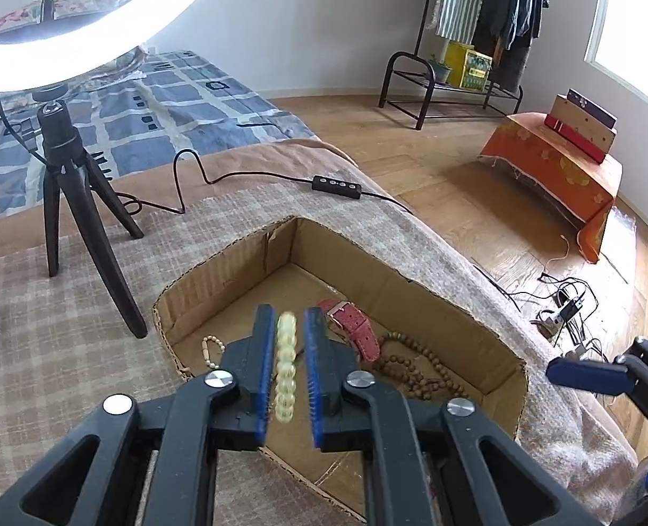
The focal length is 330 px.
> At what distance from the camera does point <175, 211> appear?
36.2 cm
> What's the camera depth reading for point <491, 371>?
25.1 cm
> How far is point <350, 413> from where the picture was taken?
7.6 cm
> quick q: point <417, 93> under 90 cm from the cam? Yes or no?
no
